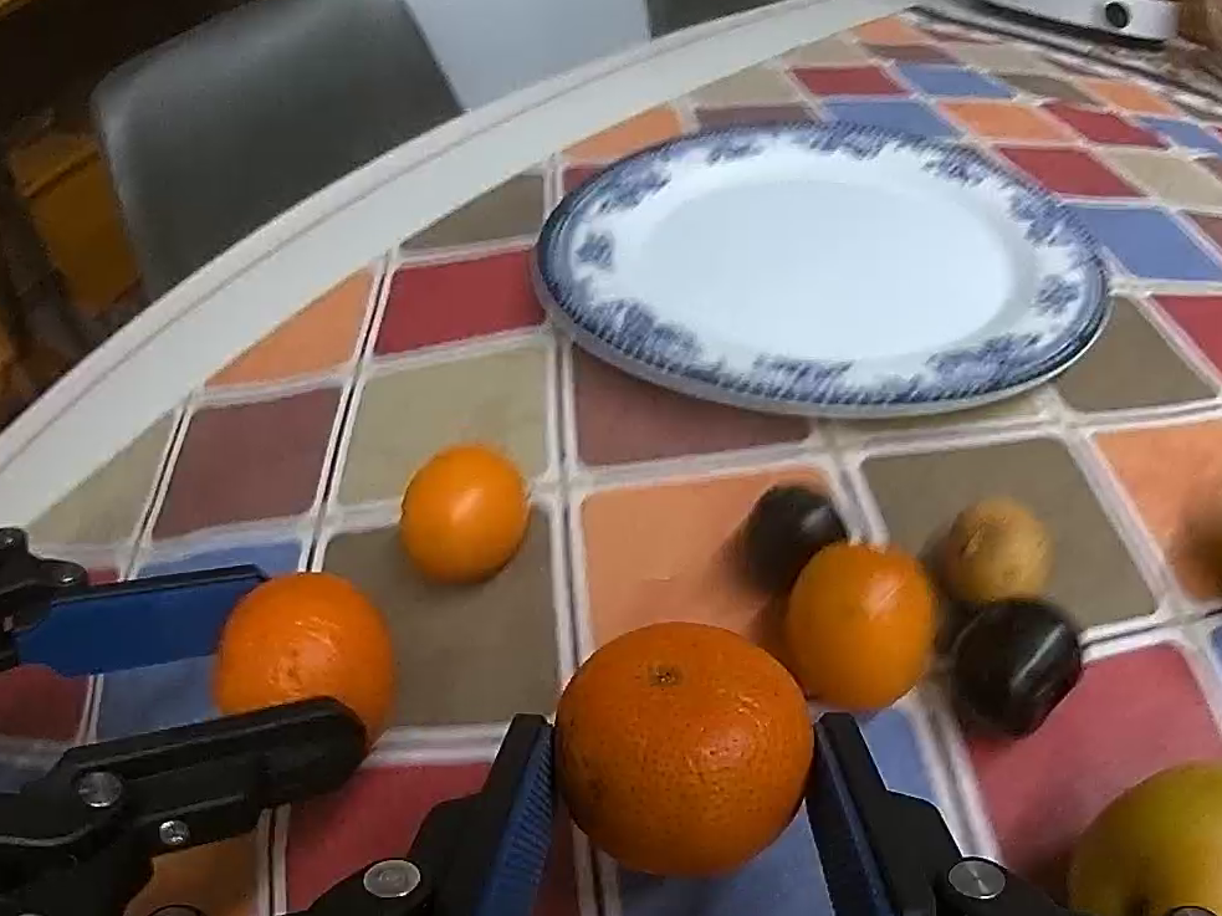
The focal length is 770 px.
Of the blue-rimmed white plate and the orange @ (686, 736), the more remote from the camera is the blue-rimmed white plate.
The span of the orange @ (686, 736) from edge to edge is 36mm.
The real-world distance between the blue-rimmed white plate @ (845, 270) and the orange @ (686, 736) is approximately 221mm.
